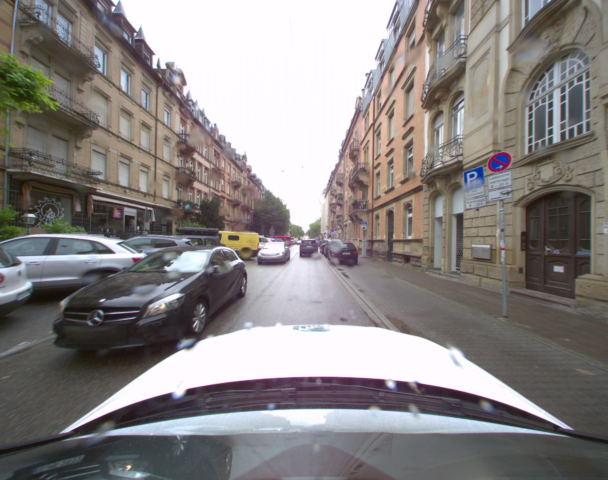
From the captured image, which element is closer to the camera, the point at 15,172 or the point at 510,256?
the point at 510,256

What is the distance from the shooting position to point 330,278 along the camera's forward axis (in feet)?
29.6

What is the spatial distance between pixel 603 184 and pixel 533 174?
5.19 ft

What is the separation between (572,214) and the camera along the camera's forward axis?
514 centimetres

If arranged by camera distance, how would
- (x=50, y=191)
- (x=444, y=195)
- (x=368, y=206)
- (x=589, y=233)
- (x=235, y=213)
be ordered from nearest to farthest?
1. (x=589, y=233)
2. (x=444, y=195)
3. (x=50, y=191)
4. (x=368, y=206)
5. (x=235, y=213)

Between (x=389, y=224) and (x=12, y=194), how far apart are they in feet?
68.3

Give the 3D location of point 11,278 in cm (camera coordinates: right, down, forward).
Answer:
(-468, 63, 359)

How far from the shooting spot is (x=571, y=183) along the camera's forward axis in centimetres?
500

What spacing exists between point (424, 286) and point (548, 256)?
2.98 metres

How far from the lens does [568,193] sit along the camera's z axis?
5213mm

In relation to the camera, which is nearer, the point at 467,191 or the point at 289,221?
the point at 467,191

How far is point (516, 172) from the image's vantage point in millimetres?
6289

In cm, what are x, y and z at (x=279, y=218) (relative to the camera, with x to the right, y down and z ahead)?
(-694, -468, 5427)

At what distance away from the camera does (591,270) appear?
4.62 meters

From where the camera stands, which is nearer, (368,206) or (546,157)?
(546,157)

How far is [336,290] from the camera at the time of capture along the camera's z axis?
6.87 meters

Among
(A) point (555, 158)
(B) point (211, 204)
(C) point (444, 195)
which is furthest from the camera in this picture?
(B) point (211, 204)

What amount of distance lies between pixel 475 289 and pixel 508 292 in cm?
74

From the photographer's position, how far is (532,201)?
604 centimetres

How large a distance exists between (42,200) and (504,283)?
24.5 meters

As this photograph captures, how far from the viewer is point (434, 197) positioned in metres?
10.4

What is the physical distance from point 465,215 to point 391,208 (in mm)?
7535

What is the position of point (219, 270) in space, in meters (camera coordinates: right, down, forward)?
(-1.73, 0.62, 4.45)
